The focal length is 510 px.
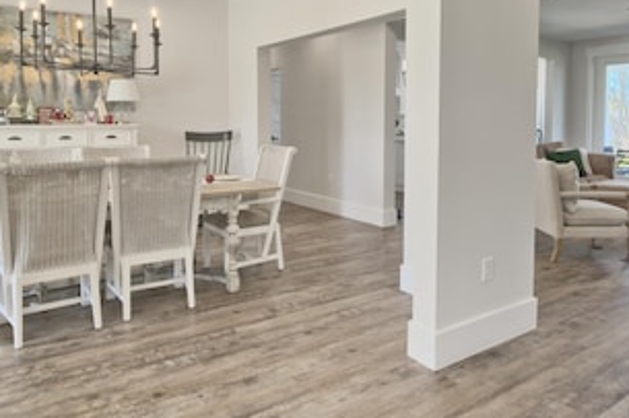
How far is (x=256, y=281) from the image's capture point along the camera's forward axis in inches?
157

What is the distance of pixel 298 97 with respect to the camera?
707 centimetres

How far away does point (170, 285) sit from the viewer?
3724 millimetres

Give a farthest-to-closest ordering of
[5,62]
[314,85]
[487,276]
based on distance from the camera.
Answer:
[314,85], [5,62], [487,276]

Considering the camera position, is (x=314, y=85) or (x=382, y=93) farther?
(x=314, y=85)

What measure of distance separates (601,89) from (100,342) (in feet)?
28.1

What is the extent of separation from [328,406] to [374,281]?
1.67 metres

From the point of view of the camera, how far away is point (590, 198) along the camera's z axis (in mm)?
4385

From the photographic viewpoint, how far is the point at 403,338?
115 inches

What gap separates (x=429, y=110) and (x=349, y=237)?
115 inches

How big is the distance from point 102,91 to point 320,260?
9.90 feet

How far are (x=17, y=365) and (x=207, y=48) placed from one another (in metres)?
4.24

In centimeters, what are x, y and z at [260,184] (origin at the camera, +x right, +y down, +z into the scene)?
(-38, -21, 389)

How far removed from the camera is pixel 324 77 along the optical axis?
257 inches

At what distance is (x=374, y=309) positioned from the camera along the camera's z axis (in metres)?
3.35

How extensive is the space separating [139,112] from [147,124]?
0.53ft

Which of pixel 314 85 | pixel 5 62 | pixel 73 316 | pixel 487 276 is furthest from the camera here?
pixel 314 85

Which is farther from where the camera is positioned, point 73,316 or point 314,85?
point 314,85

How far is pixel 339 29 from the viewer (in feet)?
14.6

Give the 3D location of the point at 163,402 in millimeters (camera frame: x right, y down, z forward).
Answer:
(-626, 808, 2394)

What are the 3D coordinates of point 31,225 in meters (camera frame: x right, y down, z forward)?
(-1.45, 0.06, 2.86)

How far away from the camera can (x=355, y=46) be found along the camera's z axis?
231 inches

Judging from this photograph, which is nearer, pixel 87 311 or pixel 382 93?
pixel 87 311
